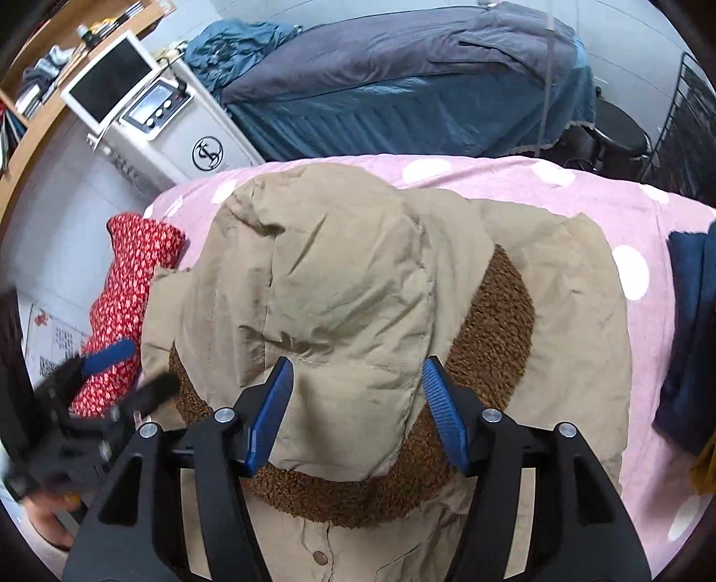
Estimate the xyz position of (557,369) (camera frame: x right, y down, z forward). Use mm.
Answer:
(141, 52, 150)

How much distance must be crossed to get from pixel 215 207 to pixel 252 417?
539 mm

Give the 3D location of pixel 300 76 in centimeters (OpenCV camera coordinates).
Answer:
(-20.4, -81.9, 80.0)

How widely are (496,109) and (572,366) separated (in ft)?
2.468

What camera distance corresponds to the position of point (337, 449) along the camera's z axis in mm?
128

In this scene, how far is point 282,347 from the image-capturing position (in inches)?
5.59

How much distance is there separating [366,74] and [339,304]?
0.891 m

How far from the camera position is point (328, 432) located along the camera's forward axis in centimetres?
12.9

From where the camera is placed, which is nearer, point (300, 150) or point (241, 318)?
point (241, 318)

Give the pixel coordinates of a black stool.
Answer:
(622, 130)

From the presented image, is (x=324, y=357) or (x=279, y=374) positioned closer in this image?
(x=279, y=374)

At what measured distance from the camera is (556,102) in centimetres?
46.5

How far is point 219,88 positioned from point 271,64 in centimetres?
34.5

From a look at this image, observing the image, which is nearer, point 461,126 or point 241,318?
point 241,318

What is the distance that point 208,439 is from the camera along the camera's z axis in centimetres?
6.3

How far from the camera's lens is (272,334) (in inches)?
5.49

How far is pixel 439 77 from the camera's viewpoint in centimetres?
56.8

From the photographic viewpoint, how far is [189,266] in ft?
1.486
